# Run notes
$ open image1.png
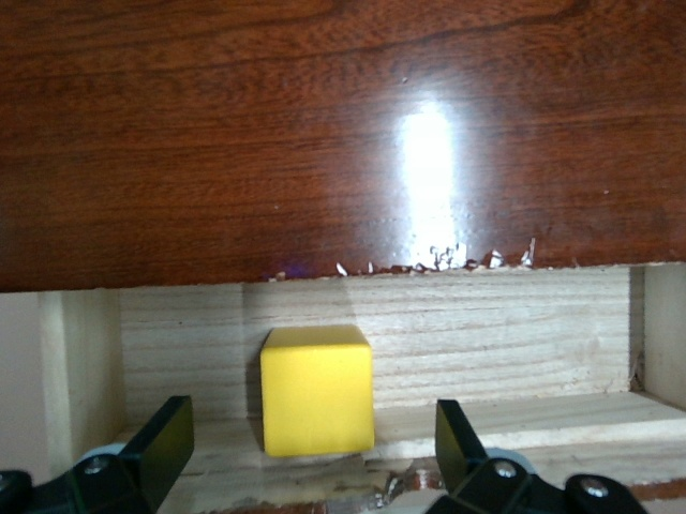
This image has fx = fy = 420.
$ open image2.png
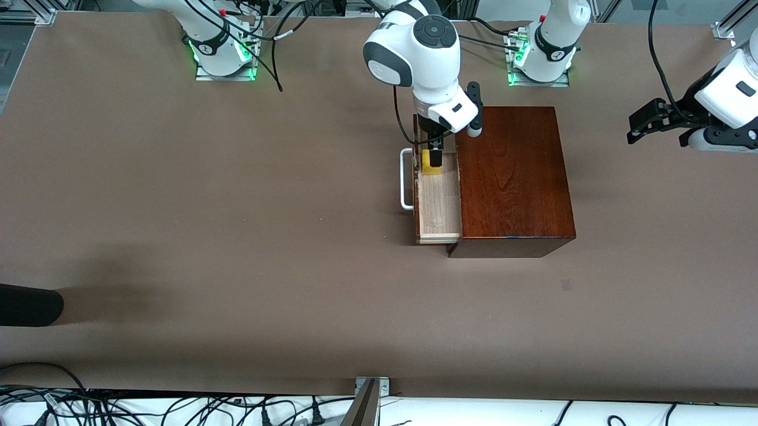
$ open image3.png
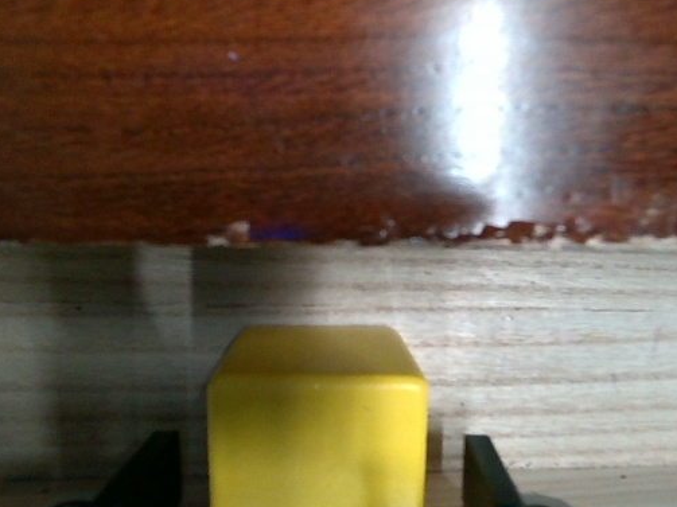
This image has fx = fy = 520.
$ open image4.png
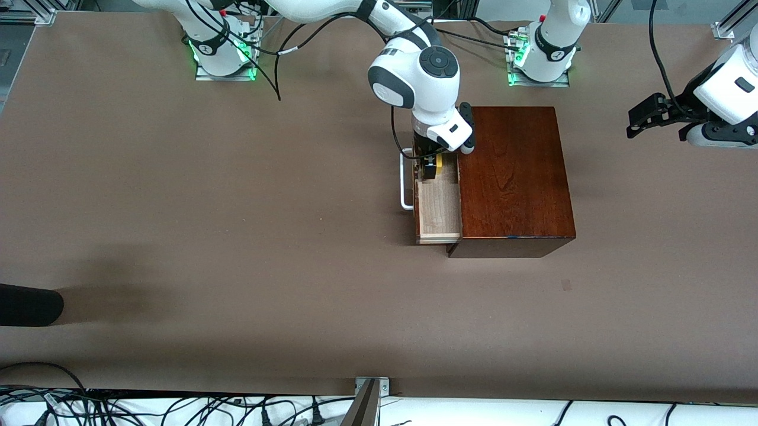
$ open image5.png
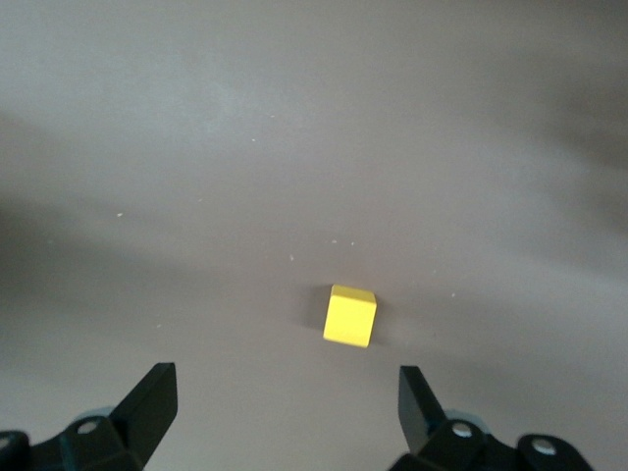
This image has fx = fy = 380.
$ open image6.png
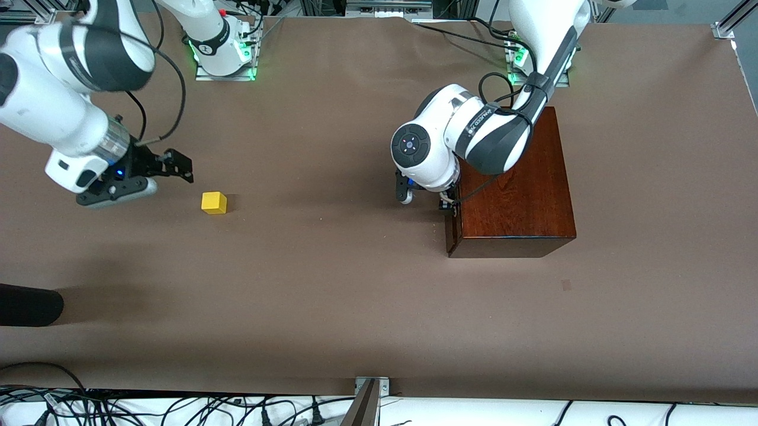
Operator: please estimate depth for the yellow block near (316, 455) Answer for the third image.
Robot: 117 millimeters
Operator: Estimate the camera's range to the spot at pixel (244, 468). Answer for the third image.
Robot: 116 millimeters
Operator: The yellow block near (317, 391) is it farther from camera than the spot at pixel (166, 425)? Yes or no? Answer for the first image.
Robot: yes
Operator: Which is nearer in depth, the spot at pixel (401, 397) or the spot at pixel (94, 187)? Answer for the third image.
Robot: the spot at pixel (94, 187)
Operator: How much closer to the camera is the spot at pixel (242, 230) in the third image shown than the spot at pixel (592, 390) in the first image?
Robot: 173 millimeters
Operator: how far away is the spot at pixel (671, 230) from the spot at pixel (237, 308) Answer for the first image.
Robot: 201 millimeters
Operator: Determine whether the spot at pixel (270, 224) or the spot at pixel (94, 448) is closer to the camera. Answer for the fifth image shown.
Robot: the spot at pixel (94, 448)
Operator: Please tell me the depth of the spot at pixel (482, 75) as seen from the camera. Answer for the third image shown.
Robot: 73 millimeters
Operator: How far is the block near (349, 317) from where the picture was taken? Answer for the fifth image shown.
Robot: 408 millimeters
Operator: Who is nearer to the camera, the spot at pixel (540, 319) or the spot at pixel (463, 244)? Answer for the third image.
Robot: the spot at pixel (463, 244)
